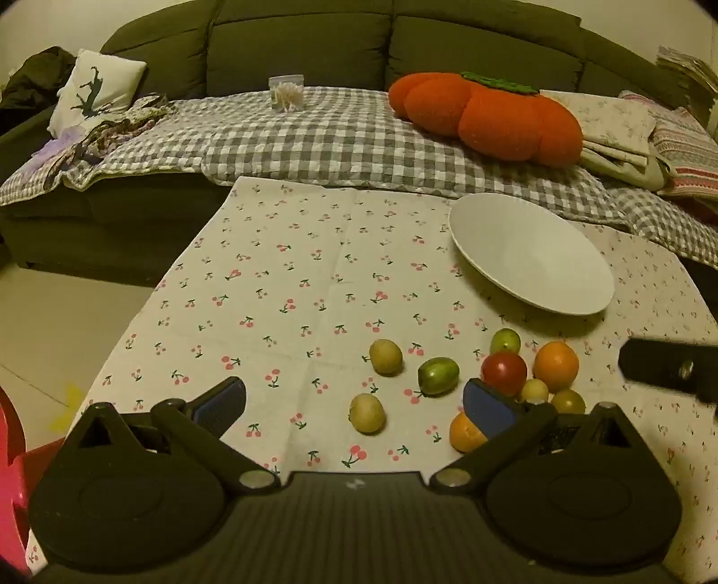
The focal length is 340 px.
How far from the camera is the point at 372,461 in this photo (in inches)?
8.30

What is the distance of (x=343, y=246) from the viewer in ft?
1.22

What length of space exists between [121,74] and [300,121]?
0.84 m

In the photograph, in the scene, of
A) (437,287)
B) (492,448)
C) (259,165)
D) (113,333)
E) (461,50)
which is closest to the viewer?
(492,448)

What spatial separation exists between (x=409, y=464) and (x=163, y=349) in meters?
0.23

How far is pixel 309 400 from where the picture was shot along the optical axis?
242 millimetres

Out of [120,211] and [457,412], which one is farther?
[120,211]

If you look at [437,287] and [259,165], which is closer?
[437,287]

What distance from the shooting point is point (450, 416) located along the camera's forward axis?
0.23 meters

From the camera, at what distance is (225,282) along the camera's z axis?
1.066 ft

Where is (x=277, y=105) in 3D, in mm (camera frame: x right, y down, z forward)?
(-153, -390, 571)

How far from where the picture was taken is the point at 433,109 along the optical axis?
1.424 feet

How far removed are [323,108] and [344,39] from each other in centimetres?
39.0

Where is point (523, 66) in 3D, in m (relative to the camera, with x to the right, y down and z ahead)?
(0.479, -0.668, 0.685)

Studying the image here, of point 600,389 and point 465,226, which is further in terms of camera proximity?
point 465,226

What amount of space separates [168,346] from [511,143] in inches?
19.70

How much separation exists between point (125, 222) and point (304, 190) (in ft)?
1.42

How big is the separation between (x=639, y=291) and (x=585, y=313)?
0.20m

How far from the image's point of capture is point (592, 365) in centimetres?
26.1

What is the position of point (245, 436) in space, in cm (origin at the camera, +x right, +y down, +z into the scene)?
(-7.8, 9.6, 21.6)

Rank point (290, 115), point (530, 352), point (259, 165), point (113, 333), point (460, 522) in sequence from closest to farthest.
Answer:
point (460, 522) → point (530, 352) → point (259, 165) → point (290, 115) → point (113, 333)

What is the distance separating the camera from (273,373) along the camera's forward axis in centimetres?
25.7

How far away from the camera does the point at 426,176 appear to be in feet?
1.48
